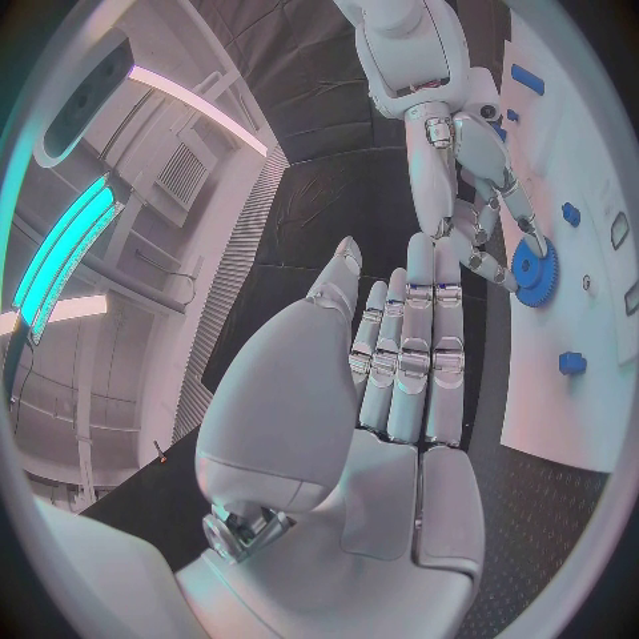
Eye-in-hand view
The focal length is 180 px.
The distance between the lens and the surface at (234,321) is 1.078 metres.
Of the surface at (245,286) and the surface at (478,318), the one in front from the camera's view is the surface at (478,318).
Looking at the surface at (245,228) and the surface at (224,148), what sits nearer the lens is the surface at (245,228).
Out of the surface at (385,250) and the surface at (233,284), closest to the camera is the surface at (385,250).
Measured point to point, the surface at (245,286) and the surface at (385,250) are 0.871 metres apart.
